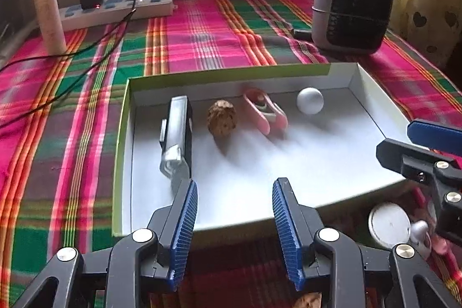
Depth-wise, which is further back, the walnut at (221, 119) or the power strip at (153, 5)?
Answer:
The more distant is the power strip.
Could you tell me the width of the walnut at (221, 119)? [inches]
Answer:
0.9 inches
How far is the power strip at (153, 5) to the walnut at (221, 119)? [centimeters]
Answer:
Best guess: 30.2 centimeters.
